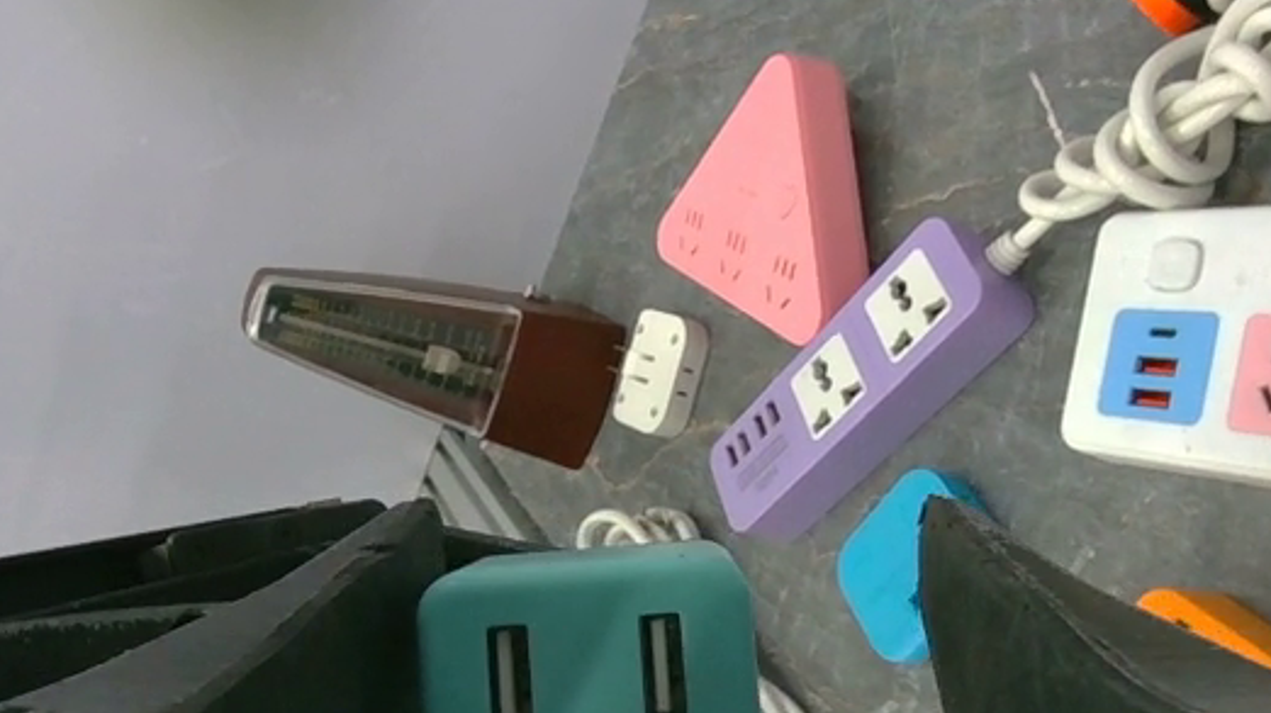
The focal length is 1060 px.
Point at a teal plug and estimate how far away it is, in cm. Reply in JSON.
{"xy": [590, 650], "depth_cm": 12.4}
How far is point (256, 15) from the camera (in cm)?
64.6
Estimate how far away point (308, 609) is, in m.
0.10
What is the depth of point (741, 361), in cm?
53.4
